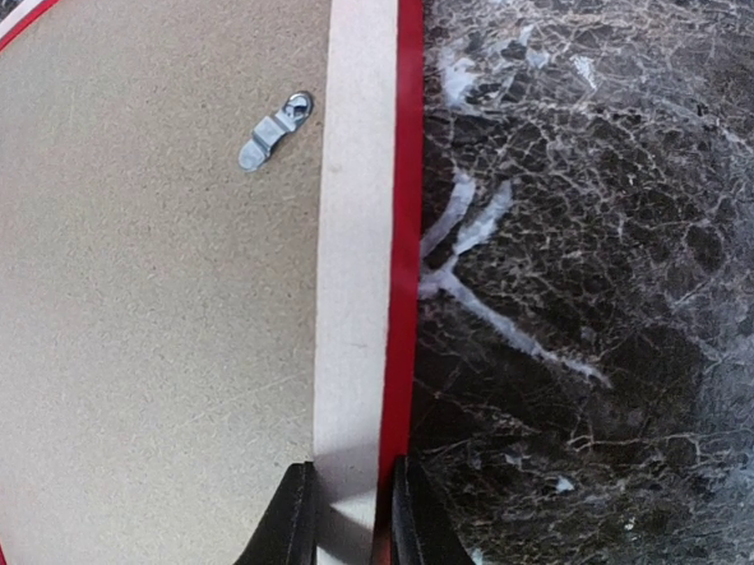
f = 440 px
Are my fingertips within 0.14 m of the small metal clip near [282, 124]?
Yes.
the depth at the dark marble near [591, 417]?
Estimated at 0.083 m.
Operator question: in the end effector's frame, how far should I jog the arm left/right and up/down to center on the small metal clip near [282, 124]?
The alignment correction needed for the small metal clip near [282, 124] in the gripper frame is 0.019 m to the left and 0.072 m up.
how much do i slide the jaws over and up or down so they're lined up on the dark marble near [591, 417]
Go 0.053 m to the right and 0.020 m up.
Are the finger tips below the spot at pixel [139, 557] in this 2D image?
No.
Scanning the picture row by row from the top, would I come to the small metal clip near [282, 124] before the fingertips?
Yes.
